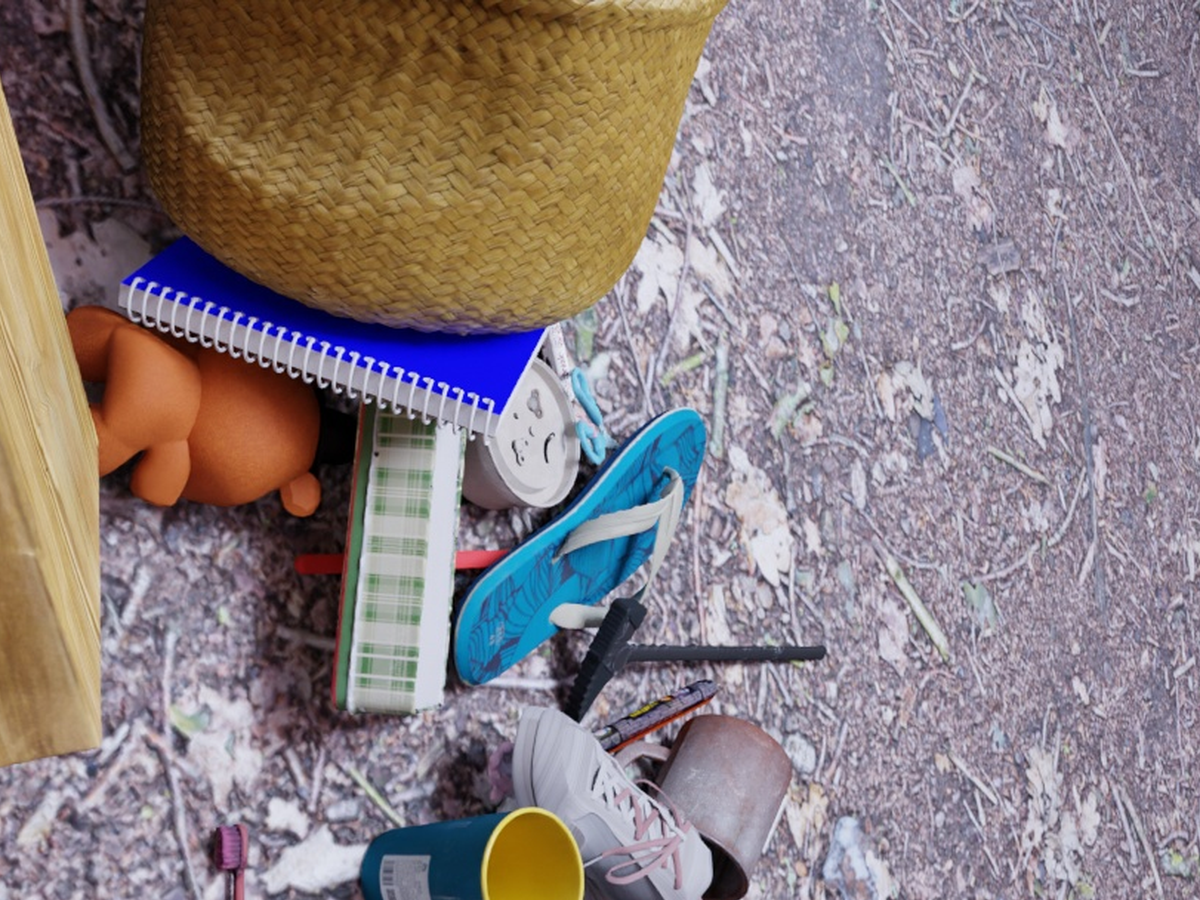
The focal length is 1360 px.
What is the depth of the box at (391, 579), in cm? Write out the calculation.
Edges: (413, 418), (387, 714)
True size across the view ≈ 17.5 cm
Apparent size = √((413 - 387)² + (714 - 418)²) = 297 px
Distance from the camera = focal length · true size / apparent size = 1360 · 17.5 / 297 = 80.1 cm
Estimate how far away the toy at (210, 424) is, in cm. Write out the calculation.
Edges: (72, 349), (350, 454)
True size across the view ≈ 16.4 cm
Apparent size = √((350 - 72)² + (454 - 349)²) = 297 px
Distance from the camera = focal length · true size / apparent size = 1360 · 16.4 / 297 = 75.1 cm
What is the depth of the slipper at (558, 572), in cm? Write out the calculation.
Edges: (454, 672), (706, 440)
True size across the view ≈ 23.5 cm
Apparent size = √((706 - 454)² + (672 - 440)²) = 343 px
Distance from the camera = focal length · true size / apparent size = 1360 · 23.5 / 343 = 93.2 cm
